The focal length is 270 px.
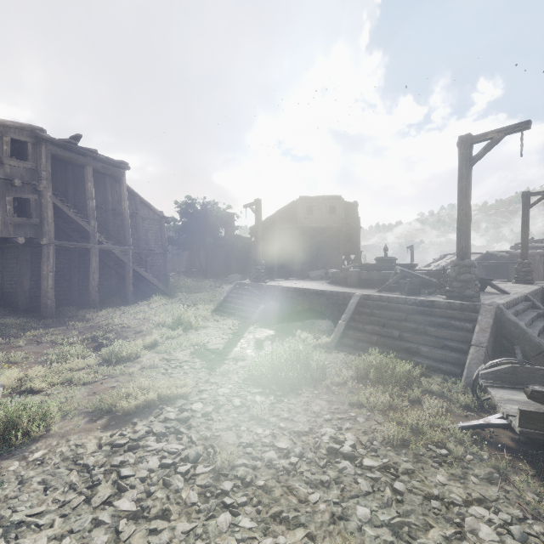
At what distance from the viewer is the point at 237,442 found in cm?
411

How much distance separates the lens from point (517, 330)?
6.38 meters

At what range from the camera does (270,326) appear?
1150 cm

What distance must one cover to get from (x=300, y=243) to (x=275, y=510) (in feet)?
93.1

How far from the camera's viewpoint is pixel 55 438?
4.24m

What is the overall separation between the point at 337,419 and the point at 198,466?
7.79 ft

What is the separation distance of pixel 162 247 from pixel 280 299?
15.2 metres

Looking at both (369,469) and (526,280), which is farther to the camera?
(526,280)

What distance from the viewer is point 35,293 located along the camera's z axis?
15.5 meters

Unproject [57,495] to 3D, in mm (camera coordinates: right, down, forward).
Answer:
(-2523, 2623, 3197)

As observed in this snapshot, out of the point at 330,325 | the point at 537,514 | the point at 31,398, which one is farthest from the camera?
the point at 330,325

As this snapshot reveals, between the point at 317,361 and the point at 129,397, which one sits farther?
the point at 317,361

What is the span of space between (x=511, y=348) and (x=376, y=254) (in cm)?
7593

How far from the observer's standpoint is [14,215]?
20328 millimetres

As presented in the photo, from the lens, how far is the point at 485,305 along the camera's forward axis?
677 cm

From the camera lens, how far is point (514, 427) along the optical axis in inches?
141

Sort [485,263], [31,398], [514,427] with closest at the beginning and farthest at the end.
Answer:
[514,427], [31,398], [485,263]

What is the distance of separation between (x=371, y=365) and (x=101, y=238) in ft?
55.9

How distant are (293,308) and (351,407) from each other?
23.3ft

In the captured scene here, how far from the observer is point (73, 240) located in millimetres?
17281

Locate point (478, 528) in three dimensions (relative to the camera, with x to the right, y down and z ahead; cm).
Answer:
(209, 259, 275)

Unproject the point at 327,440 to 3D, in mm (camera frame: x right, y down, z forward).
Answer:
(843, 2554, 4117)

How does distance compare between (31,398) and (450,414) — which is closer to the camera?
(450,414)
